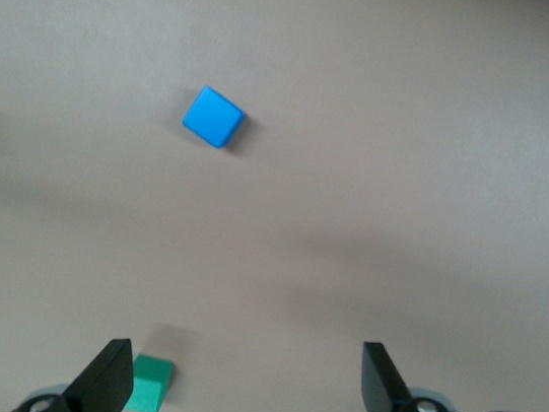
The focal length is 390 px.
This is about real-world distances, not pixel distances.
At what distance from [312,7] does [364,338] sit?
1.370 feet

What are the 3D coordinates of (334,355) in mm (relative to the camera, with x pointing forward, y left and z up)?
(528, -81, -203)

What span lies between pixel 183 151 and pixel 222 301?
0.201 metres

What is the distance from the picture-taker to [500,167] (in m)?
0.474

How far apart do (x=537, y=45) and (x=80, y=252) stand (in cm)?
60.8

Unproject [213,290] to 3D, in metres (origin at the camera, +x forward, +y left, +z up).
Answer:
(0.514, 0.080, -0.111)

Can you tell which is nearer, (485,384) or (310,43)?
(310,43)

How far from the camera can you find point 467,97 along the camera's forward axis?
1.507 ft

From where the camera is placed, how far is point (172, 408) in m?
0.550

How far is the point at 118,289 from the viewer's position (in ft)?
1.695

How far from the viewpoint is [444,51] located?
45.0 cm

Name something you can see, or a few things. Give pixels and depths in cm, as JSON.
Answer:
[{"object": "green cube", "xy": [148, 384], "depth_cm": 48.6}, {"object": "blue cube", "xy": [213, 118], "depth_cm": 42.4}]

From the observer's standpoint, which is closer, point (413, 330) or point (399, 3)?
point (399, 3)

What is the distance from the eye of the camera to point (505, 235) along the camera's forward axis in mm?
491

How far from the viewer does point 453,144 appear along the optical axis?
0.470 meters

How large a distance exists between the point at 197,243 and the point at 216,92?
0.187 m

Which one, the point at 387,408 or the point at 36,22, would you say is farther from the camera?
the point at 36,22

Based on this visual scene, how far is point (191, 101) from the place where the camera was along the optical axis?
0.468 m
